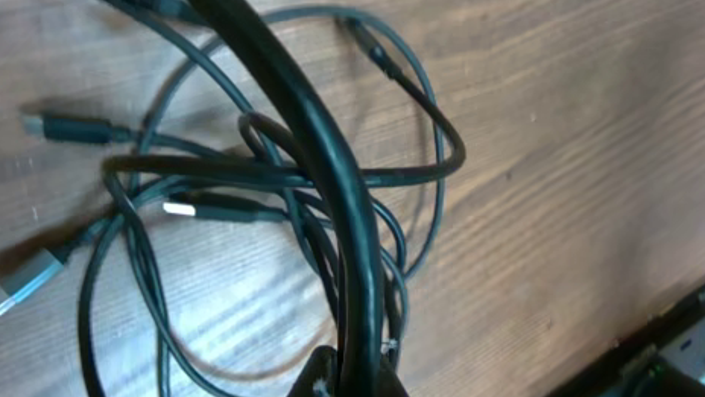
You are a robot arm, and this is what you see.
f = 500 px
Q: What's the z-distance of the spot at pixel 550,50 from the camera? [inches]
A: I'd say 11.8 in.
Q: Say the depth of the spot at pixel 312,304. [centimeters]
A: It's about 26.6 cm away.
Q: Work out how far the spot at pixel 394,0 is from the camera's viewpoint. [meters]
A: The camera is 0.245 m from the spot at pixel 394,0.
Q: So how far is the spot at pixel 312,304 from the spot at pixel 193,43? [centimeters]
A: Roughly 14.3 cm.
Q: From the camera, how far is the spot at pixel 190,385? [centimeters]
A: That's 24.5 cm.
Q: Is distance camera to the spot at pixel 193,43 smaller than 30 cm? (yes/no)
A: yes
